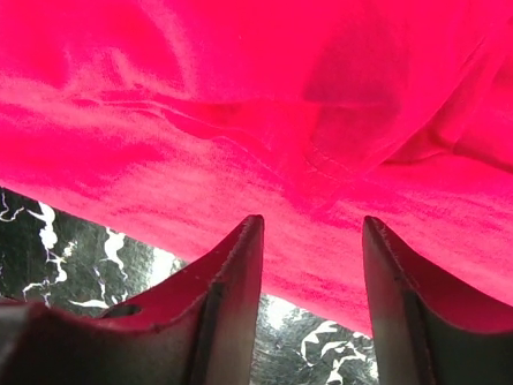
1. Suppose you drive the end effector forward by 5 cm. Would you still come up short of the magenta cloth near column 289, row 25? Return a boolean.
False
